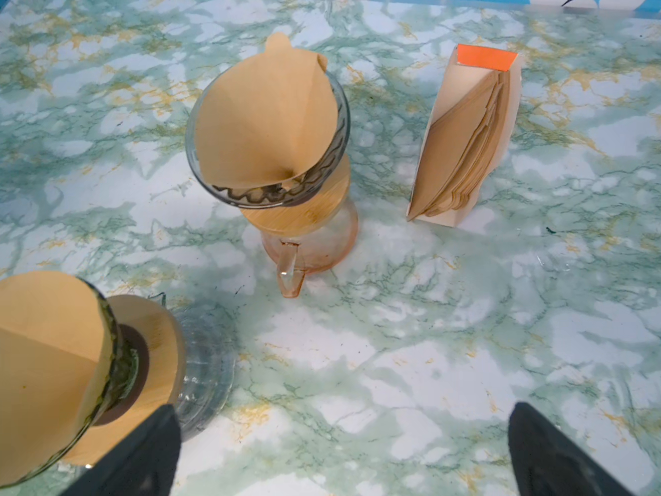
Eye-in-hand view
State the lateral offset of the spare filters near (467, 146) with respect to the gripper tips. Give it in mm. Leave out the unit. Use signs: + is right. +112
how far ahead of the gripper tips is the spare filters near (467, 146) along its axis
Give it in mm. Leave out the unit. 233
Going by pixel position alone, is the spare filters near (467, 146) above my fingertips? yes
